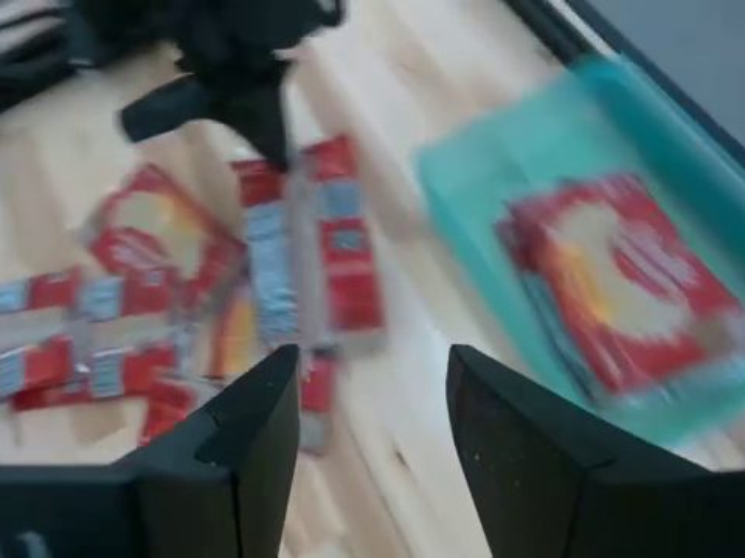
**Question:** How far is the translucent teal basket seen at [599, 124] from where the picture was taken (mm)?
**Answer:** 431

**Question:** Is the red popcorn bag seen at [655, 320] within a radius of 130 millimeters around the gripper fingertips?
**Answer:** Nope

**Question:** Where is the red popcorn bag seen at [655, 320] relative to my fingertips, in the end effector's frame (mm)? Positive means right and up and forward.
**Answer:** +199, -81, +199

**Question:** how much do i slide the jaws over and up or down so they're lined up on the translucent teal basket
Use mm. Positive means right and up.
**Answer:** +221, +31

